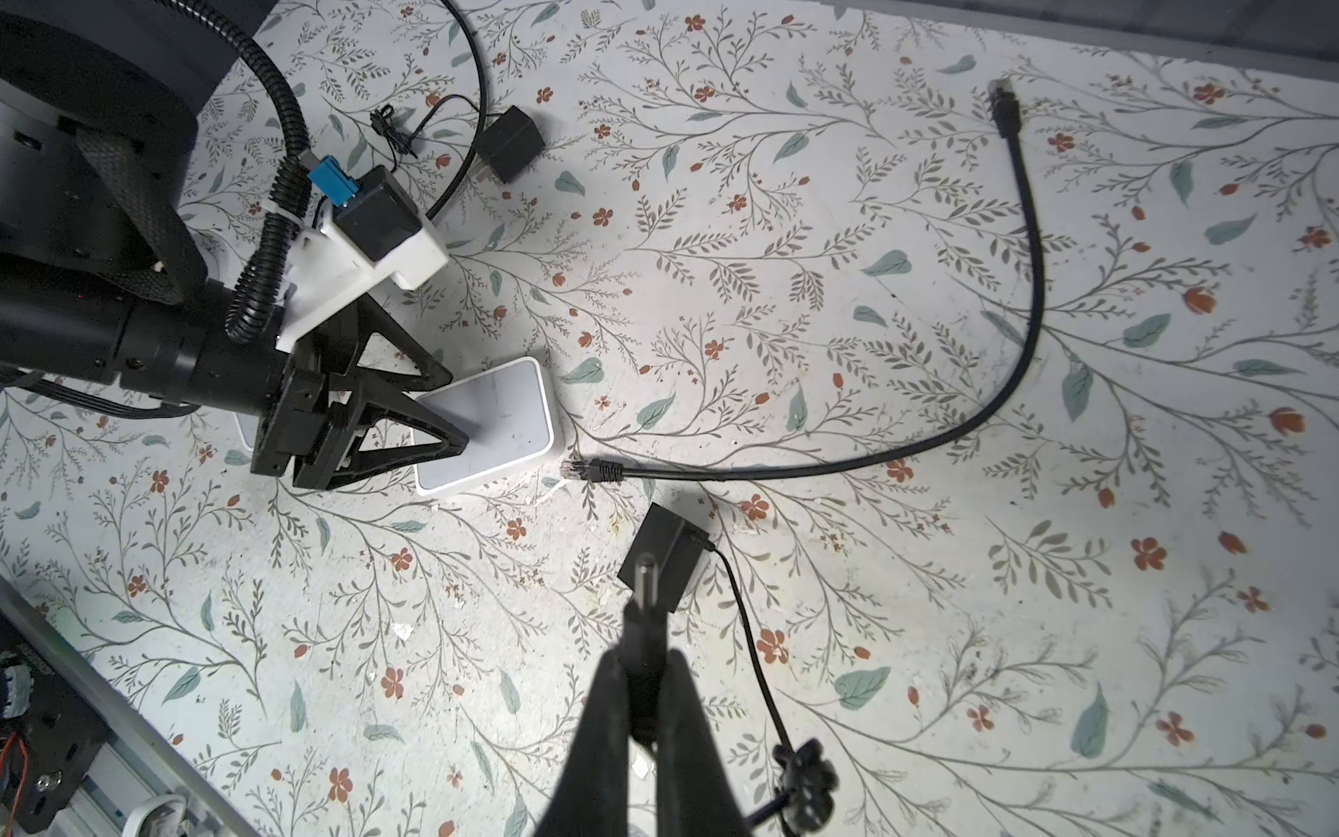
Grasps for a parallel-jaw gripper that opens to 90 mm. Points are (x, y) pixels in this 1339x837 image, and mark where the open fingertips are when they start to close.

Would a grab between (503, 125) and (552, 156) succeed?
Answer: Yes

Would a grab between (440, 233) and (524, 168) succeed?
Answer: No

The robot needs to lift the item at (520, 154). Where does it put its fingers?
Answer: [[481, 178], [546, 128]]

